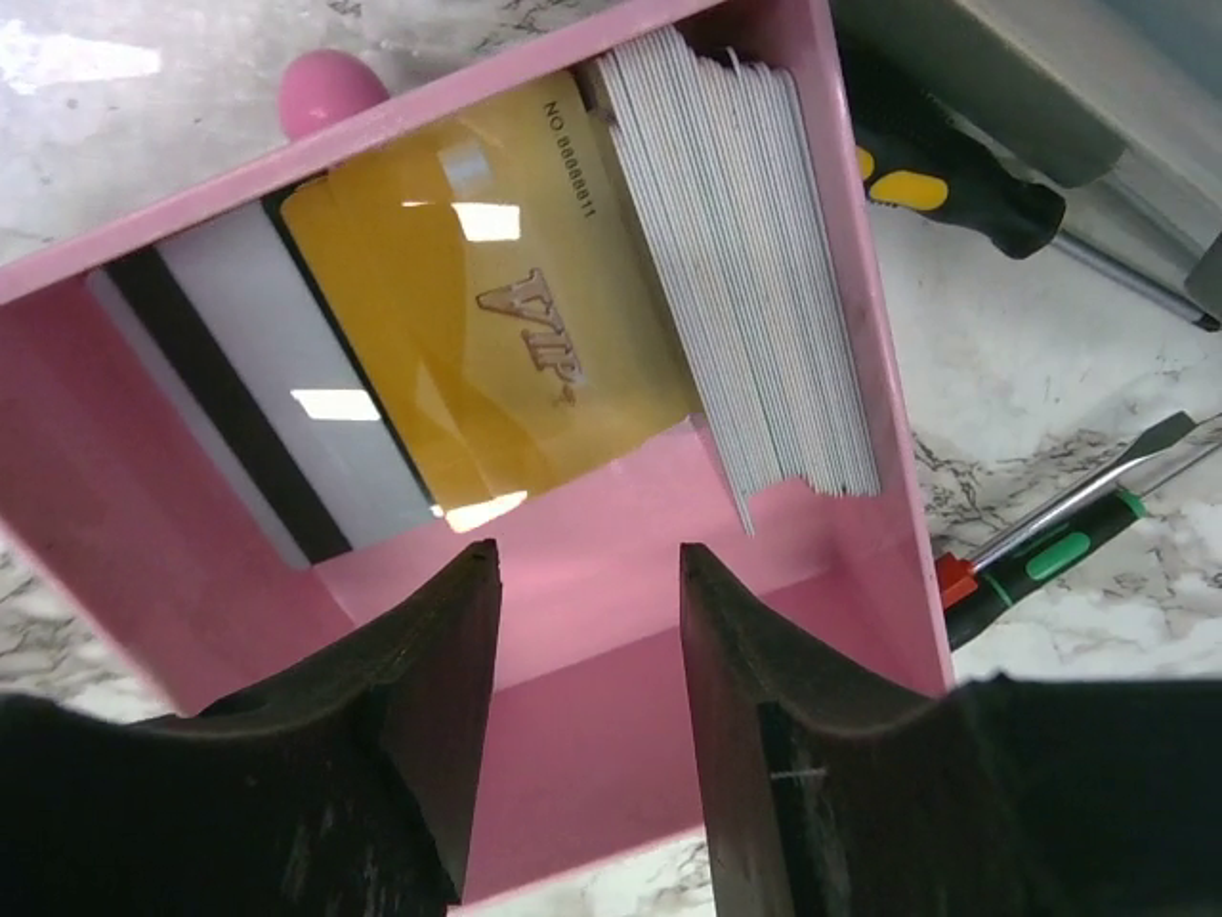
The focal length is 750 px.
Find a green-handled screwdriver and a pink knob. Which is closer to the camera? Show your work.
Green-handled screwdriver: at (1058, 549), depth ~ 23.4 cm
Pink knob: at (329, 86), depth ~ 13.6 cm
Comparison: 13.6 < 23.4
Closer to the camera: pink knob
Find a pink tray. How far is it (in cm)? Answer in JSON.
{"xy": [111, 497], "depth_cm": 14.3}
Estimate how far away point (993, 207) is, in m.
0.171
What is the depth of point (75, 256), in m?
0.098
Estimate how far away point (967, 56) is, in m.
0.153
